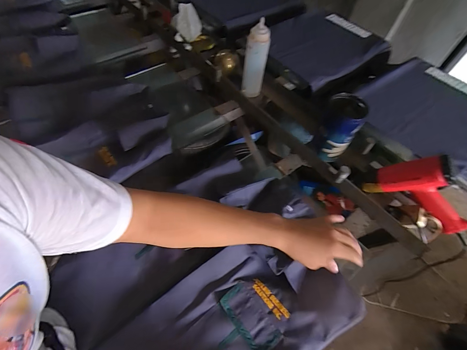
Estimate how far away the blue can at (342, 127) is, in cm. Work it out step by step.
Endpoints: (353, 94), (324, 161)
True size ≈ 21.5 cm
Size in the image = √((353 - 324)² + (161 - 94)²) = 73 px
Focal length ≈ 240 px
Depth = focal length · true size / size in the image = 240 · 21.5 / 73 = 70.7 cm
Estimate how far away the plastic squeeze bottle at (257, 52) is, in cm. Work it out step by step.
Endpoints: (261, 17), (250, 97)
True size ≈ 28.4 cm
Size in the image = √((261 - 250)² + (97 - 17)²) = 81 px
Depth = focal length · true size / size in the image = 240 · 28.4 / 81 = 84.1 cm
